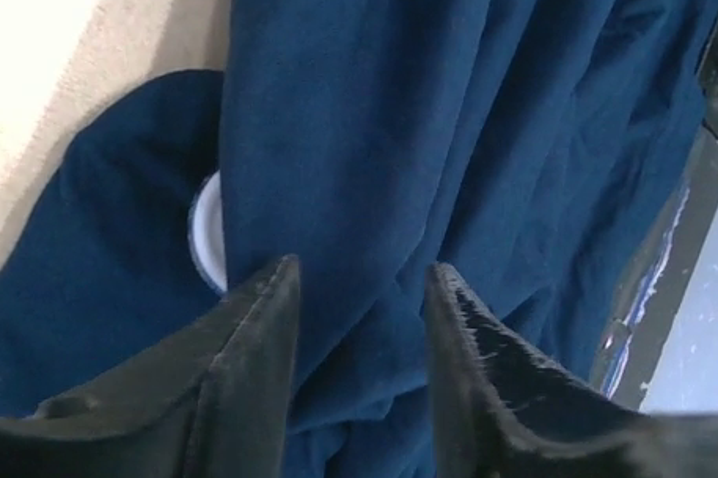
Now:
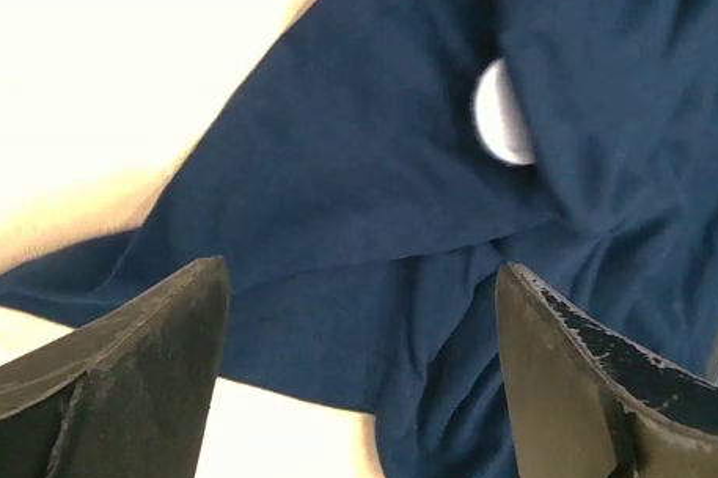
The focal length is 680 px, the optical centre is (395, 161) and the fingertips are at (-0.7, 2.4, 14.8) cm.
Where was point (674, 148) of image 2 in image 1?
[536, 226]
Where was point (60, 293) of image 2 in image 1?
out of view
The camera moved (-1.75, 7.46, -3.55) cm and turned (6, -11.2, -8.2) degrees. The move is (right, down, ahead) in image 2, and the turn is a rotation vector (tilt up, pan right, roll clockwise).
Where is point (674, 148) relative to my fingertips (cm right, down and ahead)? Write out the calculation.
Same point in image 1: (536, 226)
Lens distortion: small
Without the rotation = (536, 226) rotated by (-6, 11.2, 8.2) degrees = (669, 336)
Disparity in y = 336 - 148 = 188 px
Pixels from centre = 336 - 161 = 175 px
Depth = (focal length * move down - pixels from centre * move ahead) / disparity = (680 * 7.46 - 175 * (-3.55)) / 188 = (5072.8 - (-621.25)) / 188 = 5694.05 / 188 = 30.3 cm
Right of the camera = (x - centre x) * depth / focal length = (674 - 395) * 30.3 / 680 = 12.4 cm
Down from the camera = (y - centre y) * depth / focal length = (148 - 161) * 30.3 / 680 = -0.6 cm
From the fingertips = (right, down, depth) - fingertips = (12.4, -0.6, 30.3) - (-0.7, 2.4, 14.8) = (13.1, -3.0, 15.5) cm
Would closing now pinch that exact spot? no
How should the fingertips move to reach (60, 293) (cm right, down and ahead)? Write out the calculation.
Same point in image 1: out of view, so can't triangulate
Depth by eye ≈ 20.2 cm
Right of the camera = (x - centre x) * depth / focal length = (60 - 395) * 20.2 / 680 = -10.0 cm
Down from the camera = (y - centre y) * depth / focal length = (293 - 161) * 20.2 / 680 = 3.9 cm
From the fingertips = (right, down, depth) - fingertips = (-10.0, 3.9, 20.2) - (-0.7, 2.4, 14.8) = (-9.3, 1.5, 5.4) cm
Would closing now pinch that exact spot? no
